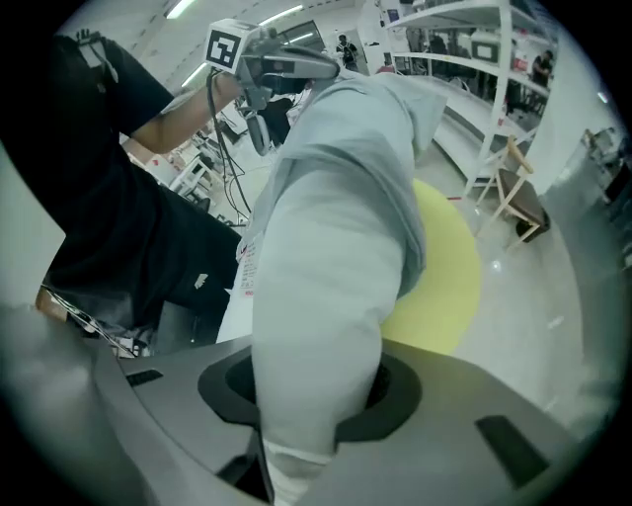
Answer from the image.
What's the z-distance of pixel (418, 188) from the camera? about 0.354 m
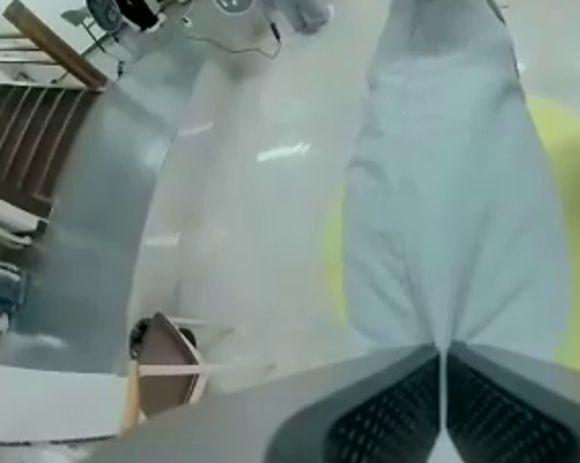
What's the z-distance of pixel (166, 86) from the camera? about 2.365 m
